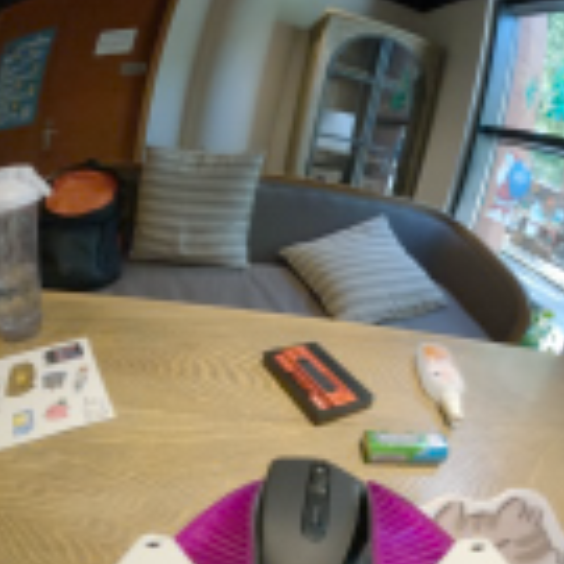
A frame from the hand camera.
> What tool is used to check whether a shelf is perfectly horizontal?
A spirit level
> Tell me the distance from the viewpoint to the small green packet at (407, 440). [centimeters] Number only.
31.5
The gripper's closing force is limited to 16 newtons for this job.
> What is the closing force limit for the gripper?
16 newtons
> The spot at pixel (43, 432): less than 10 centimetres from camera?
no
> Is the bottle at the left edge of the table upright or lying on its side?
Upright
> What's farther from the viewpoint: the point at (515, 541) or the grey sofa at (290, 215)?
grey sofa
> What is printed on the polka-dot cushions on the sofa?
They have stripes, not polka dots
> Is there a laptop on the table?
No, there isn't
